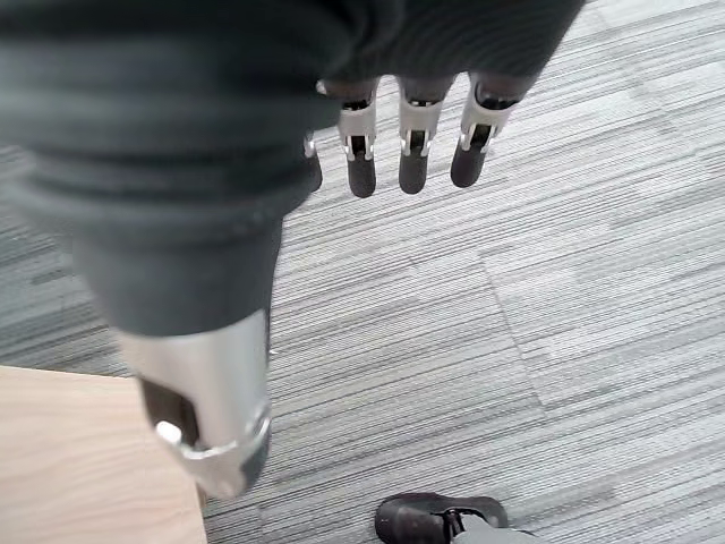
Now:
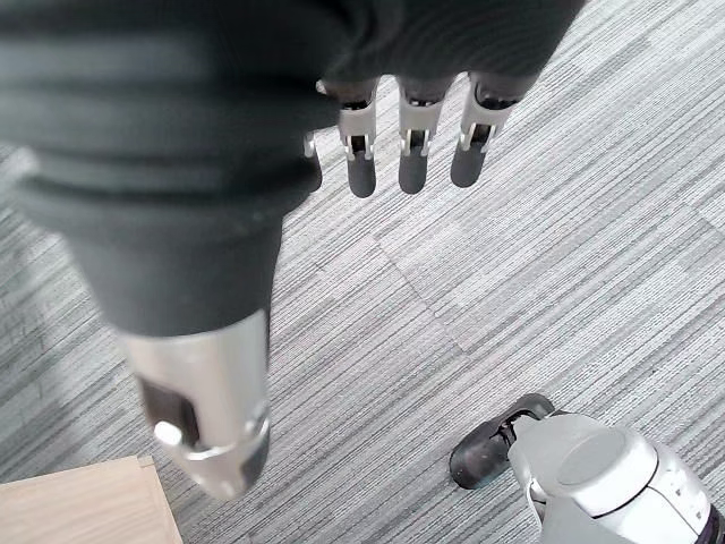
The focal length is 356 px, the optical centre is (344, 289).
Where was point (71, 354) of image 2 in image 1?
hidden
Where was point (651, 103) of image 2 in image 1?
out of view
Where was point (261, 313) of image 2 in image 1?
on the gripper
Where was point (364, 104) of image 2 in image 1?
on the gripper
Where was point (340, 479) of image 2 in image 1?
[371, 486]
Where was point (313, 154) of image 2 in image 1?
on the gripper
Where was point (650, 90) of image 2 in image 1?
out of view
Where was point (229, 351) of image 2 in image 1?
on the gripper
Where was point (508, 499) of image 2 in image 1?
out of view
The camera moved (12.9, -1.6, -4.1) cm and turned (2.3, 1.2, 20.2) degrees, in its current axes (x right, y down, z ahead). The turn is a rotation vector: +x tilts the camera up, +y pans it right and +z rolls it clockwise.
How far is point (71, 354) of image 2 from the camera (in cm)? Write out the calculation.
Same point in image 1: hidden, so can't triangulate
Depth by eye ≈ 64.3 cm
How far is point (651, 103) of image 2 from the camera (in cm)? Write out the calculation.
Same point in image 1: out of view, so can't triangulate
Depth by eye ≈ 61.3 cm
